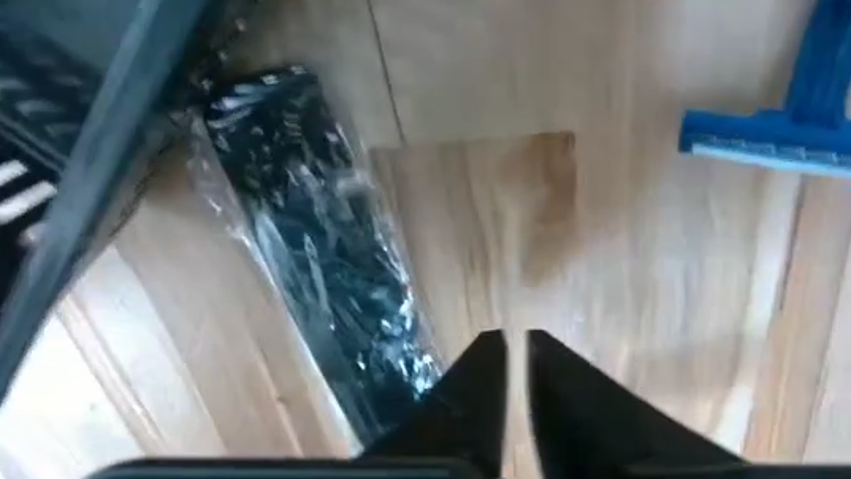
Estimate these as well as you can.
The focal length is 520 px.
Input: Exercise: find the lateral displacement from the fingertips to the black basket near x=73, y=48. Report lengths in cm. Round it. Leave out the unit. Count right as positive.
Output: -8
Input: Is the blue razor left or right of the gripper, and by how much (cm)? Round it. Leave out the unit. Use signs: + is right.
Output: 5
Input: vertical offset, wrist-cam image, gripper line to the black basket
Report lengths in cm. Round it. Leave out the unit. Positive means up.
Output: 6
